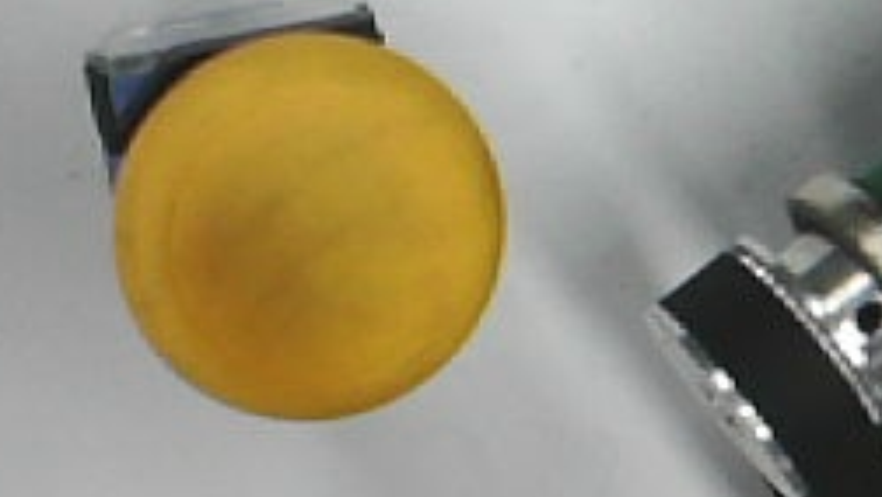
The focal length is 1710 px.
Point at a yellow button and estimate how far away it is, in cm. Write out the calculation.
Pixel: (306, 187)
Edge pixels: (117, 227), (502, 227)
Apparent span = 502 - 117 = 385 px
True span ~ 3.7 cm
Depth = focal length * true span / apparent span = 1710 * 3.7 / 385 = 16.4 cm
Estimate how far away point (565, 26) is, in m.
0.239
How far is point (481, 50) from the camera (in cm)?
23.9
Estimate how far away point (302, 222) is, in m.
0.164
